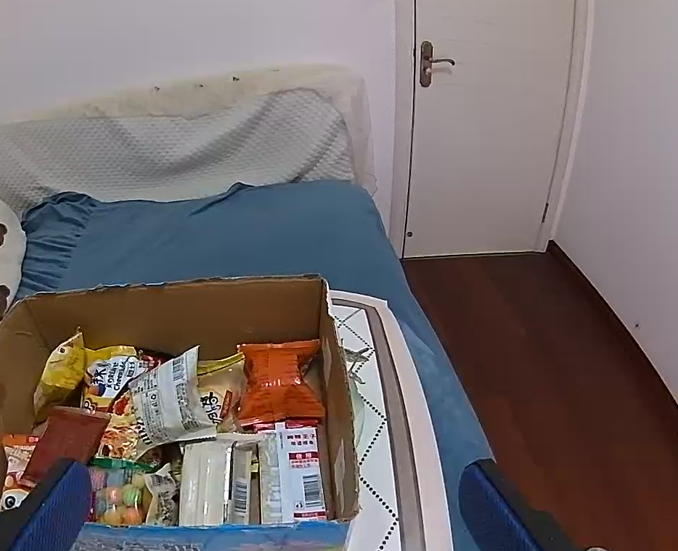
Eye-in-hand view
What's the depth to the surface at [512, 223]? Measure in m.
The depth is 2.210 meters.
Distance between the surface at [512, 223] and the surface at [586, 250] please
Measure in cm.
That's roughly 41.2 centimeters.
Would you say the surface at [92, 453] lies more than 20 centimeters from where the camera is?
yep
